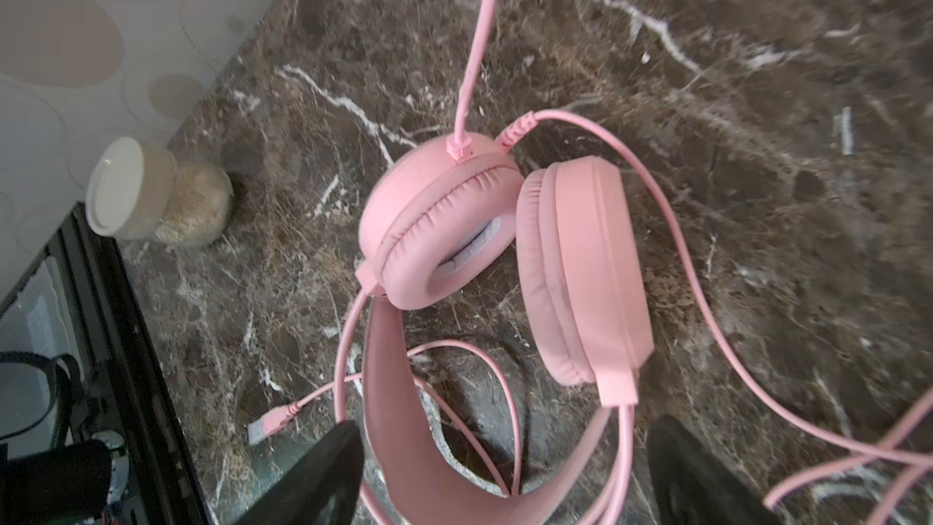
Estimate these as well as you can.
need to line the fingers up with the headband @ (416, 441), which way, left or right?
left
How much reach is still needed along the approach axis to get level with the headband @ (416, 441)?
8.1 cm
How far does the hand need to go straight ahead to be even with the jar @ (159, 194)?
21.5 cm
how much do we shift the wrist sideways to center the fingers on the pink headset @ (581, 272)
right: 3.2 cm
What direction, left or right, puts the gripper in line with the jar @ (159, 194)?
left
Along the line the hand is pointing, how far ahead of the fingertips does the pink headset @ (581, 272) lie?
5.9 cm
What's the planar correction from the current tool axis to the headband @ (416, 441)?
left: 5.3 cm, down: 11.8 cm
